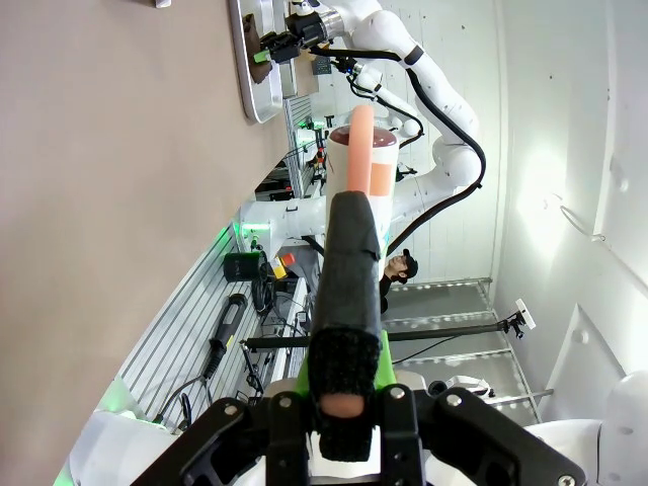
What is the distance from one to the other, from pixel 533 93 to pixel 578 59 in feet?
2.819

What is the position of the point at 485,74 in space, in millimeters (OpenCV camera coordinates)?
(1765, -2145, 3547)

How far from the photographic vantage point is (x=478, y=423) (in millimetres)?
86

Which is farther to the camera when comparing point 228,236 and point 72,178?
point 228,236

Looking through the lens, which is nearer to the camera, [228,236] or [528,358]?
[228,236]

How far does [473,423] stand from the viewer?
3.40 inches

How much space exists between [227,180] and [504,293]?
4506 millimetres

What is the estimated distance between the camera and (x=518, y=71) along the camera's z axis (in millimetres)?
3133

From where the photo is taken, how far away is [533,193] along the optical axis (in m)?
3.385

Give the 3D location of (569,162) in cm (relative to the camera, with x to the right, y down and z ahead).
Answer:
(205.3, -85.7, 260.6)

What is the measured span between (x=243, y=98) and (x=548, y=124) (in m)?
3.212

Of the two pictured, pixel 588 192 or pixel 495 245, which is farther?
pixel 495 245

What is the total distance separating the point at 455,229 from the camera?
14.767 feet

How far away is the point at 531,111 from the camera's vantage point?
309.6 centimetres

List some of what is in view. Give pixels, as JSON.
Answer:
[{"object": "roller", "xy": [367, 163]}]

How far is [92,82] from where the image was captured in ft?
0.857

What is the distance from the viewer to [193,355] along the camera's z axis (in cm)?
71.9

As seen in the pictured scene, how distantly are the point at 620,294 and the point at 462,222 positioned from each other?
2496mm
